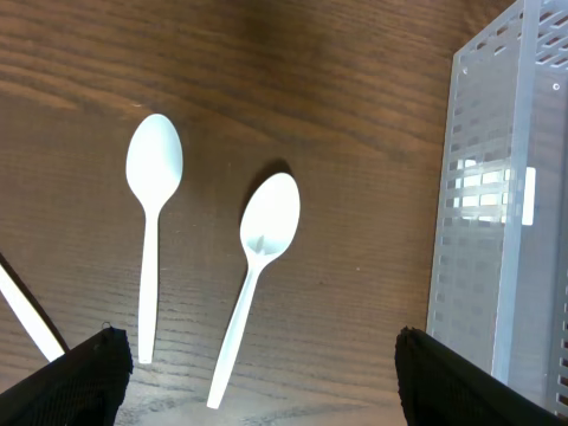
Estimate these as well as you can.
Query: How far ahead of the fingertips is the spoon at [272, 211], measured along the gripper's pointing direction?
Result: About 168 mm.
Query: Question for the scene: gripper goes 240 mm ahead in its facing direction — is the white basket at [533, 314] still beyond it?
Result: No
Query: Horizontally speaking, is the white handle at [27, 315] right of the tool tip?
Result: No
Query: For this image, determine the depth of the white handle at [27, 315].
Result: Depth: 251 mm.
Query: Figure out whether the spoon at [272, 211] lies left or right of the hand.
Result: My answer: right.
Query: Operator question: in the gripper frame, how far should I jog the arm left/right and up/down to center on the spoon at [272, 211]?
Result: The sideways and vertical offset from the gripper's axis to the spoon at [272, 211] is 10 mm right and 42 mm down.
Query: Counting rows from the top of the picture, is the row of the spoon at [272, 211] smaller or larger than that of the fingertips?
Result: The row number is smaller for the spoon at [272, 211].
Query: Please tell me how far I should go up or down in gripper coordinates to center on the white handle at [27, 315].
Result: It's 98 mm down.
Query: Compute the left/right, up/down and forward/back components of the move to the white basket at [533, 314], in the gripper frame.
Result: You'd move 217 mm right, 131 mm down and 165 mm forward.
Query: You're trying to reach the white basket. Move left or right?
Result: Right!
